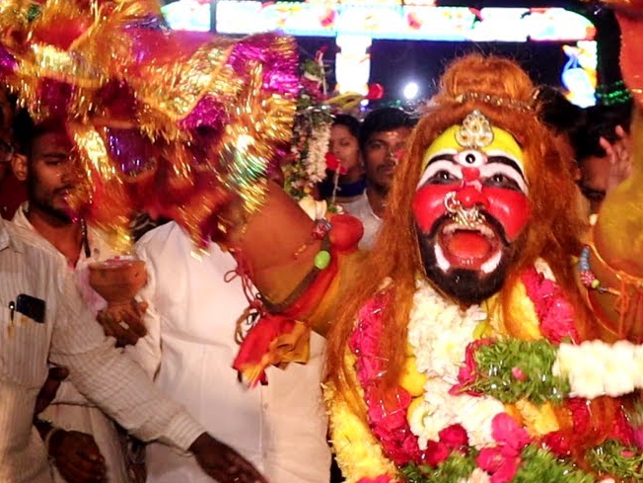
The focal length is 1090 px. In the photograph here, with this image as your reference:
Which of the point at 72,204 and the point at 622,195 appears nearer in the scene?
the point at 622,195

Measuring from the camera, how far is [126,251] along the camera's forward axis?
9.40ft

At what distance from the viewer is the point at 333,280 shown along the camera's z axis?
3088 mm

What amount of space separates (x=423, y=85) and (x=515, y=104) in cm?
2031

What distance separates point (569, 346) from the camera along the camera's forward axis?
8.44 ft

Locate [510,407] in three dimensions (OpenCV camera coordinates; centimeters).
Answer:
(48, 42, 273)

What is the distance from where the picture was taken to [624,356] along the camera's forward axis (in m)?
2.53

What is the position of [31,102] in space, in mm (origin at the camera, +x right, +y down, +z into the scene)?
(-684, -329, 2621)

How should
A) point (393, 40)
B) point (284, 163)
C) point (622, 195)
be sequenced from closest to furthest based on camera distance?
point (622, 195) → point (284, 163) → point (393, 40)

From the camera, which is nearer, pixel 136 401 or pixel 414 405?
pixel 414 405

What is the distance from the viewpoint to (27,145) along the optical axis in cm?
430

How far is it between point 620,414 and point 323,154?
219 centimetres

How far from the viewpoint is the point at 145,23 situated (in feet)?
8.52

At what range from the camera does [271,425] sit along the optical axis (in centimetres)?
396

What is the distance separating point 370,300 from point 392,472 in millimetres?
473

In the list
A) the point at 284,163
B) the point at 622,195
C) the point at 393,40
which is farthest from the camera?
the point at 393,40

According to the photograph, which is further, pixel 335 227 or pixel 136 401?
pixel 136 401

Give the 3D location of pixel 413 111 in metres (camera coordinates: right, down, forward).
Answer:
(0.28, -0.40, 3.30)

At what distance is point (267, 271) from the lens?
9.84 ft

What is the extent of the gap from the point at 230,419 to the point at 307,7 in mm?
17926

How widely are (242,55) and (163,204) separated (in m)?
0.46

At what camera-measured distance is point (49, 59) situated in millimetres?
2560

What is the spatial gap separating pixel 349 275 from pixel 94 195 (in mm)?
772
